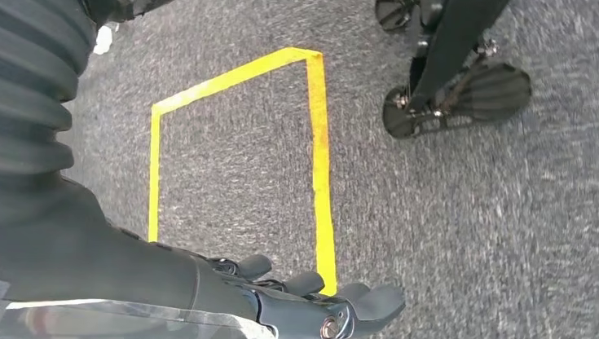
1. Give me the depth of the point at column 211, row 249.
118.2 centimeters
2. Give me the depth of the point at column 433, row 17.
40.1 centimeters
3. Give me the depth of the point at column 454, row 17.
39.2 centimeters
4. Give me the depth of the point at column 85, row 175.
188.4 centimeters
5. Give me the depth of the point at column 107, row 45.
191.1 centimeters
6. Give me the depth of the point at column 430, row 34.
43.9 centimeters
